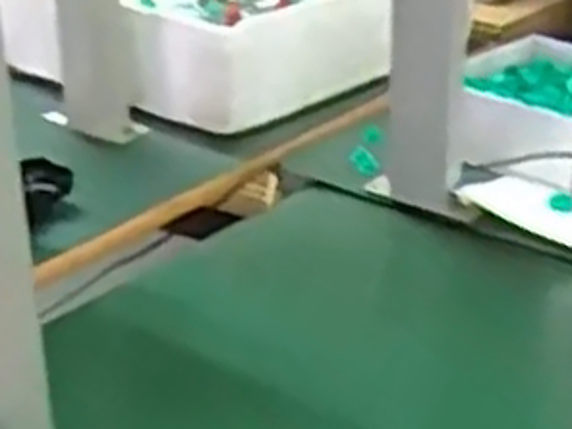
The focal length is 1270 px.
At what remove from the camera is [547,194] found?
0.979 metres

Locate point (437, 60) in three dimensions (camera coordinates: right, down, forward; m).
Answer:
(0.109, -0.110, 0.909)

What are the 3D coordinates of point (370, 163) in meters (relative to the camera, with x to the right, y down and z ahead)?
(0.068, -0.042, 1.028)

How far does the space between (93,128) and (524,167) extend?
0.360 m

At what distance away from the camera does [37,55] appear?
1216mm

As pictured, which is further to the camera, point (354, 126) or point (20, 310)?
point (354, 126)

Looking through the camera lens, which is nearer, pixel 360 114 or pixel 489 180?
pixel 489 180

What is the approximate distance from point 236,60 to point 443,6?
0.763ft

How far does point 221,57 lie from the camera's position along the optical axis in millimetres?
1058

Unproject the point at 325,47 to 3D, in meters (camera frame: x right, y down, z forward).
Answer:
(0.036, -0.152, 1.156)

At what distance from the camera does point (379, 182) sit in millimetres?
1002

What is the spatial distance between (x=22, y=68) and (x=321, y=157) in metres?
0.317

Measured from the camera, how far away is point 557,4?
6.146 ft

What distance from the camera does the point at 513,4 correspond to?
1857 mm

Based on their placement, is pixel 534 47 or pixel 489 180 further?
pixel 534 47

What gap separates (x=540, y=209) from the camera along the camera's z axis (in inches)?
37.98

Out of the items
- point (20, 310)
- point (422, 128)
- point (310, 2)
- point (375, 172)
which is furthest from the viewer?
point (310, 2)

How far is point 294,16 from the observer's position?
112.4 centimetres

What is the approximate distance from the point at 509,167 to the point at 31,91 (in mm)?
457

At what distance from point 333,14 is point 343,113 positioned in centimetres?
10.5

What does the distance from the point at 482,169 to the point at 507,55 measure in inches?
7.85

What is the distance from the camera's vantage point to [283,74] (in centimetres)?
111.3

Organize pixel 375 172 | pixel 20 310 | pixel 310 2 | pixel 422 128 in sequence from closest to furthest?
pixel 20 310 → pixel 422 128 → pixel 375 172 → pixel 310 2
